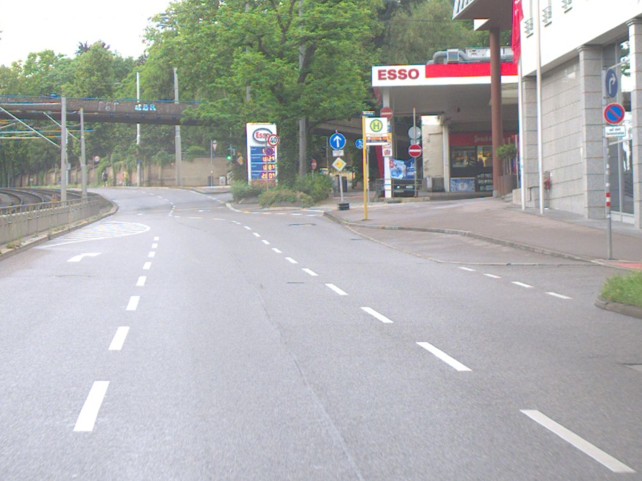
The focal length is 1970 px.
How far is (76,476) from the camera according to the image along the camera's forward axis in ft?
33.4

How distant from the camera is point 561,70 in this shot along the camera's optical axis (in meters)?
65.7

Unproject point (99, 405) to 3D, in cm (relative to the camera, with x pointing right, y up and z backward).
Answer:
(-150, -111, -1330)

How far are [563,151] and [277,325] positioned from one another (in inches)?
1804

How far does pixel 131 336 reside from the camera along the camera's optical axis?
19536mm

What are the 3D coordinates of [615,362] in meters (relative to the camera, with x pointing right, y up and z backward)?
(2.53, -1.04, -17.03)

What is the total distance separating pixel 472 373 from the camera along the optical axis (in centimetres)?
1575

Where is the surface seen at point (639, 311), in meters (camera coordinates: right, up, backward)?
(3.79, -0.84, -23.57)

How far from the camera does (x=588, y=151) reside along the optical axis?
6117cm

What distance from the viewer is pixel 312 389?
577 inches

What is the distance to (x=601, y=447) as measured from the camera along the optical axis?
37.4 feet

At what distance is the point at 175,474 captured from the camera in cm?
1018

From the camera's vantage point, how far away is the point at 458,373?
1585cm
